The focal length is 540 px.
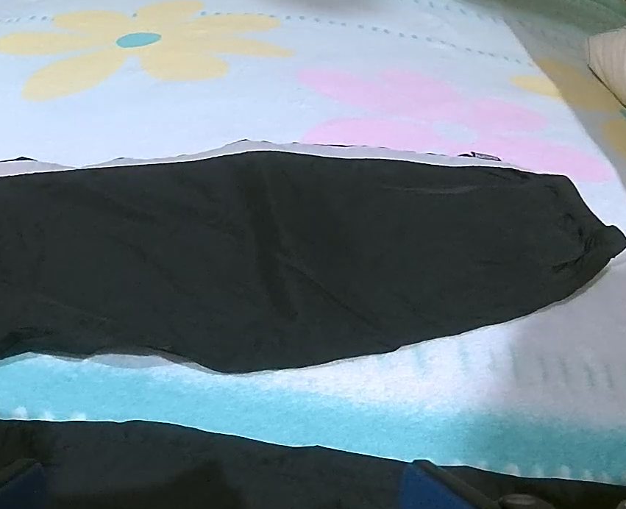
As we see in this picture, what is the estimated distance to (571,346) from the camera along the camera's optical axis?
360 millimetres

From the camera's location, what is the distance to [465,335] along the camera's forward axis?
0.352 meters

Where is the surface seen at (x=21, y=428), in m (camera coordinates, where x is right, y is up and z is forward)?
(-0.153, -0.088, 0.257)

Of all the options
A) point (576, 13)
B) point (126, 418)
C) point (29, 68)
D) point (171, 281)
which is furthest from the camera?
point (576, 13)

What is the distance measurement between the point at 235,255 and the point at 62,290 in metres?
0.114

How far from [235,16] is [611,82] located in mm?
490

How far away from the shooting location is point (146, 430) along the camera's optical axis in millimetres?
274

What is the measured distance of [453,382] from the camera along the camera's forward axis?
32.6cm

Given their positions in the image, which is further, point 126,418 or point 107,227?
point 107,227

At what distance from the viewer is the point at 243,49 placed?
23.28 inches

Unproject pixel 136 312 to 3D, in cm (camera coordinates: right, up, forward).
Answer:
(-10.5, -3.4, 32.4)

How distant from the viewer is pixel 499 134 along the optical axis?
21.13 inches

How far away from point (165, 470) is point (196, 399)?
1.82 inches

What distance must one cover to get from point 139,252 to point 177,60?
290 mm

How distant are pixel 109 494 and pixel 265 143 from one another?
11.92 inches

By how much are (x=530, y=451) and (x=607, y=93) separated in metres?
0.565

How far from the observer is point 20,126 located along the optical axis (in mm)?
447

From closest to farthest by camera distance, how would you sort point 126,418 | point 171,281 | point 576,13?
point 126,418
point 171,281
point 576,13

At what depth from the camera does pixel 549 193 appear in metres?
0.463

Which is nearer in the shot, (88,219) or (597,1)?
(88,219)

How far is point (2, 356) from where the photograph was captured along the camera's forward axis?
0.295 metres

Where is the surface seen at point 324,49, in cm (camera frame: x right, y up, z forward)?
(1.8, 23.5, 61.3)

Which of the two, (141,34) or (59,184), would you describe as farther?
(141,34)
